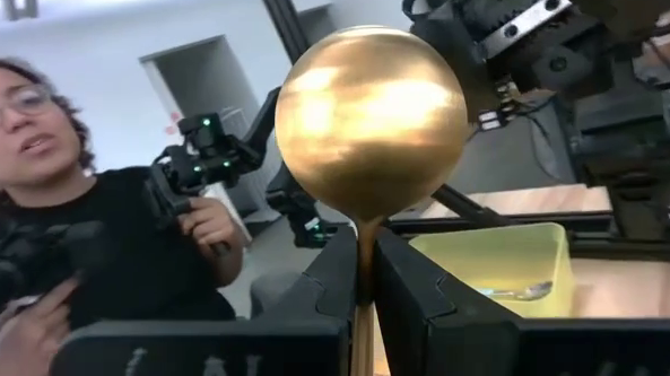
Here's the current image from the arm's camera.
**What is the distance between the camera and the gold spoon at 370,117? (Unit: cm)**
8.9 centimeters

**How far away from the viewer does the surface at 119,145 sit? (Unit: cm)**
270.5 centimeters

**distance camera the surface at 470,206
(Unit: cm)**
49.8 centimeters

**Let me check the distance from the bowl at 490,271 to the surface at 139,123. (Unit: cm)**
295.2 centimeters

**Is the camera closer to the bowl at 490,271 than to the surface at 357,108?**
No

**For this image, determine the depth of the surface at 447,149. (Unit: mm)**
91 millimeters

